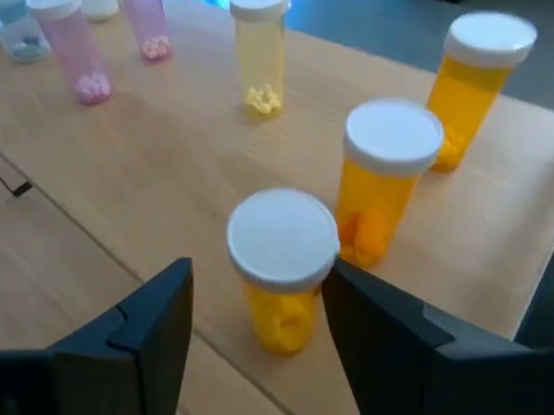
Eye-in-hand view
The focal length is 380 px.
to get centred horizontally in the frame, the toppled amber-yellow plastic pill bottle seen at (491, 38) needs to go left.
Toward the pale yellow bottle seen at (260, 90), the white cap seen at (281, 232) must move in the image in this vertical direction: up.
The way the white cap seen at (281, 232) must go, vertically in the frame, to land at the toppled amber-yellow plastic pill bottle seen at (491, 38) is up.
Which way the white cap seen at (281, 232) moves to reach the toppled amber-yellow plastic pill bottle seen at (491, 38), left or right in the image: right.
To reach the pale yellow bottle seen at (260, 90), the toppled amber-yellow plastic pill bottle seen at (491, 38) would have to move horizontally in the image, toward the left.
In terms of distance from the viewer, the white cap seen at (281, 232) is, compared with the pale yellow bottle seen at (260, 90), closer.
